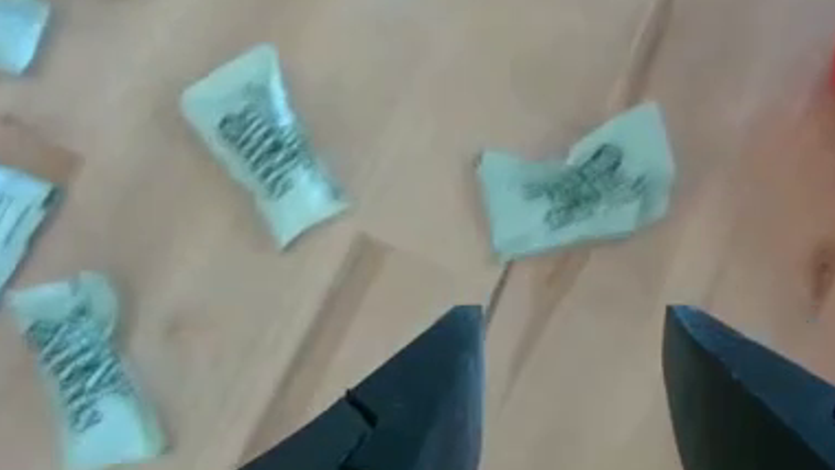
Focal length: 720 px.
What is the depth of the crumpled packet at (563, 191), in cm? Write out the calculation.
Actual span ≈ 5.4 cm
Edge pixels: (488, 214), (671, 159)
Span in pixels = √((671 - 488)² + (214 - 159)²) = 191 px
Depth = focal length · actual span / span in pixels = 720 · 5.4 / 191 = 20.4 cm
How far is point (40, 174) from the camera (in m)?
0.212
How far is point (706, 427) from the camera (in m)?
0.087
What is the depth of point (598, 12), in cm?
23.0
